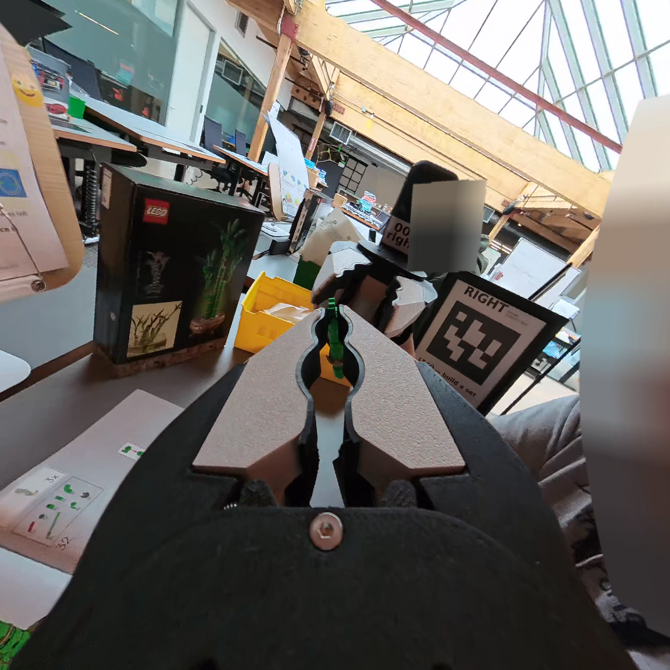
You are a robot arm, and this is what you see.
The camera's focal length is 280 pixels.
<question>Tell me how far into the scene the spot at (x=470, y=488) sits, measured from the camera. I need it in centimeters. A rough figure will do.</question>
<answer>6</answer>
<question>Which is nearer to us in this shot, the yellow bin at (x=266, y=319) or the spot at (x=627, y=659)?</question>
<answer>spot at (x=627, y=659)</answer>
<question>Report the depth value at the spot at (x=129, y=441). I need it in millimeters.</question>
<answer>330</answer>
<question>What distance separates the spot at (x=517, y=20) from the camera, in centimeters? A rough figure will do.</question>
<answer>486</answer>
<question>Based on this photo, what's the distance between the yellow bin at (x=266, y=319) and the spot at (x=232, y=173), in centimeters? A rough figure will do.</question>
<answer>442</answer>
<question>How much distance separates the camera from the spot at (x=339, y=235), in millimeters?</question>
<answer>800</answer>
